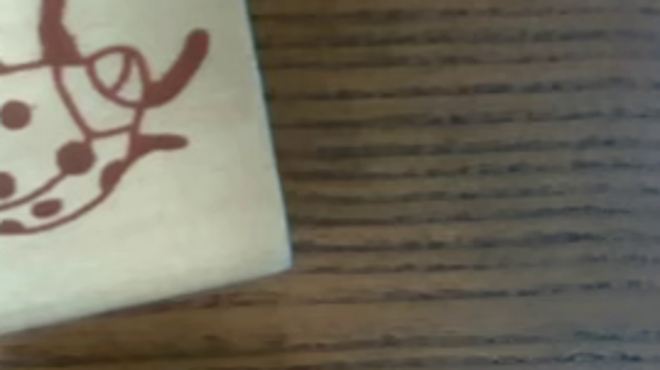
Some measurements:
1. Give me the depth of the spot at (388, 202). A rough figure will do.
0.09 meters.
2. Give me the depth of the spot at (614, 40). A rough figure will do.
0.09 meters.
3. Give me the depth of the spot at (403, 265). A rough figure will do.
0.10 meters.
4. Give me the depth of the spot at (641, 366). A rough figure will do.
0.11 meters.
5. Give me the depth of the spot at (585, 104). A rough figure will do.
0.10 meters.
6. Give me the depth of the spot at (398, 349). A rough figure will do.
0.10 meters.
